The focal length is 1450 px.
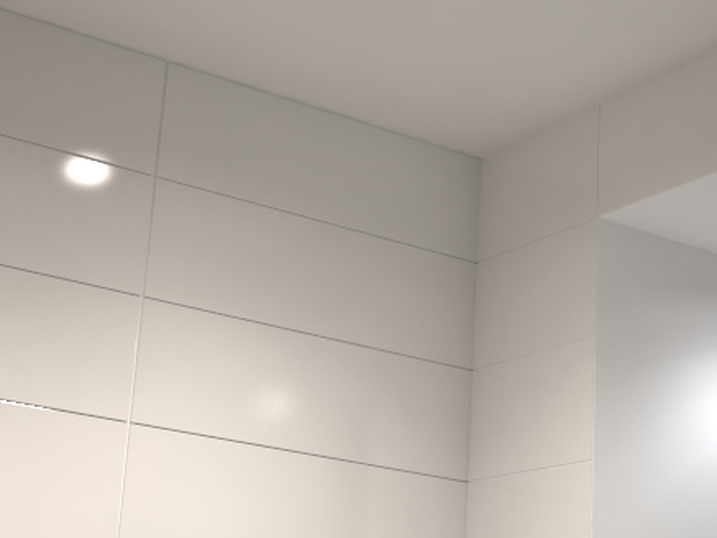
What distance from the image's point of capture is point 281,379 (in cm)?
330

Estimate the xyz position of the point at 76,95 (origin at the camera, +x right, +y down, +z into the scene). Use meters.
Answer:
(-0.62, -0.38, 3.18)

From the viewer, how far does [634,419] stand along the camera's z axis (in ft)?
10.6

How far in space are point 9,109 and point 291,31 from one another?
2.05ft

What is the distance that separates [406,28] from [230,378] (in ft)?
2.80

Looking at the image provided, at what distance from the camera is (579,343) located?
3.27 m

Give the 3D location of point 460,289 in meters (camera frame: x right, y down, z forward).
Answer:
(0.25, 0.05, 3.64)

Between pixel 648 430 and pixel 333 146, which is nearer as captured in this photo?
pixel 648 430

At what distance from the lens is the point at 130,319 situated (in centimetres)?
313

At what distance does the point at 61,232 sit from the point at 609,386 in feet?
4.07

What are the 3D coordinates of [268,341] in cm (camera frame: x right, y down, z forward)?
(-21, 17, 330)

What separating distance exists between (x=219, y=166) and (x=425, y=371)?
707 mm

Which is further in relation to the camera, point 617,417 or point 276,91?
point 276,91

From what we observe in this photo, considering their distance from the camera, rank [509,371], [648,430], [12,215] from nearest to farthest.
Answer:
1. [12,215]
2. [648,430]
3. [509,371]

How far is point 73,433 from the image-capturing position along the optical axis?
9.83 ft

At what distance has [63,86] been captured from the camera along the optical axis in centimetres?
317

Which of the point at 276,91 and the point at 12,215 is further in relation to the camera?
the point at 276,91

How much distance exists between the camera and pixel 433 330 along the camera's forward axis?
3564mm

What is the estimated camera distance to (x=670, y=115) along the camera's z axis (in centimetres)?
318

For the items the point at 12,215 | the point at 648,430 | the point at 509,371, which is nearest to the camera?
the point at 12,215

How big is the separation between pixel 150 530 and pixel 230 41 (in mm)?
1078

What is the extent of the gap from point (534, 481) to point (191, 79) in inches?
47.5

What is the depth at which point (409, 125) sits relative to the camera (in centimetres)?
360
